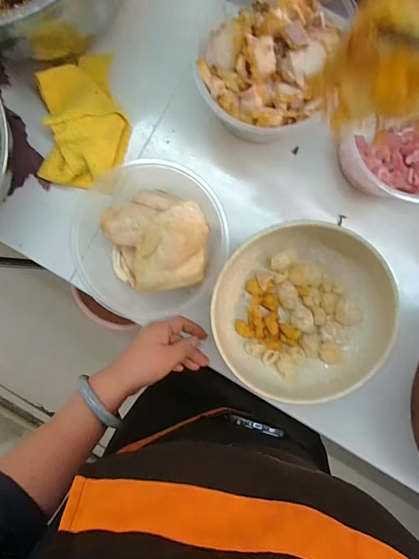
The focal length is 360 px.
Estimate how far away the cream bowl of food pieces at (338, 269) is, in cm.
42.3
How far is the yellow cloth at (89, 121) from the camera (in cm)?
45.4
